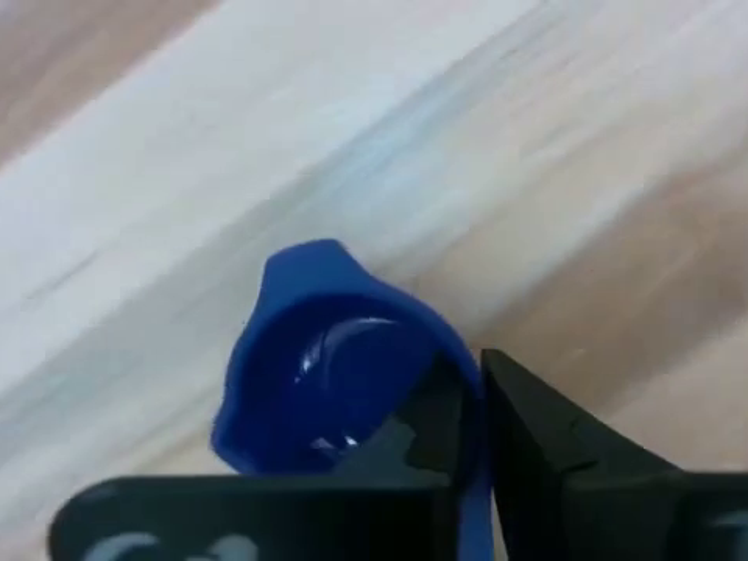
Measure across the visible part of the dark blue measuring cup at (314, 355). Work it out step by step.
Physical span ≈ 5.1 cm
Endpoints: (223, 398), (424, 305)
Span in the image = √((424 − 223)² + (398 − 305)²) = 221 px
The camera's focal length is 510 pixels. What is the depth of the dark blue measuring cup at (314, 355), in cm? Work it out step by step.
Depth = focal length × physical span ÷ span in the image = 510 × 5.1 ÷ 221 = 11.8 cm
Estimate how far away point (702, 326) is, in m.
0.115
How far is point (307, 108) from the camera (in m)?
0.117
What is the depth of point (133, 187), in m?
0.120
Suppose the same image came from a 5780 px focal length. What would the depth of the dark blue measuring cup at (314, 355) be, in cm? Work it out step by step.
Depth = focal length × physical span ÷ span in the image = 5780 × 5.1 ÷ 221 = 133.4 cm
